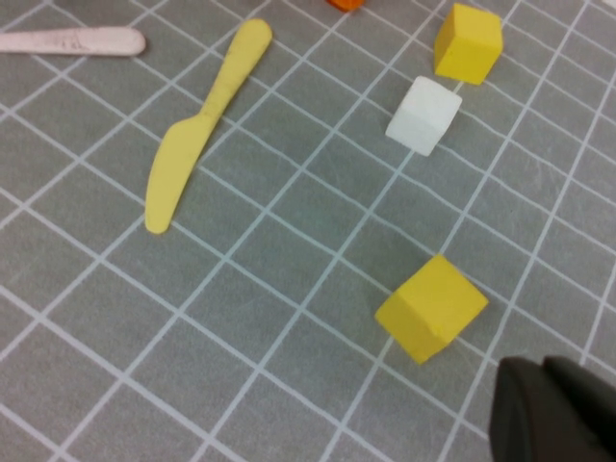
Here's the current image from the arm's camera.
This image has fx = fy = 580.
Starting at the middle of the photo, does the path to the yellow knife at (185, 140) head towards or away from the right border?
away from

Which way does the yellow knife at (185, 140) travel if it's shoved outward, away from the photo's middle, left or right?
left

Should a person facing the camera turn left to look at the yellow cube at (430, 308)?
yes

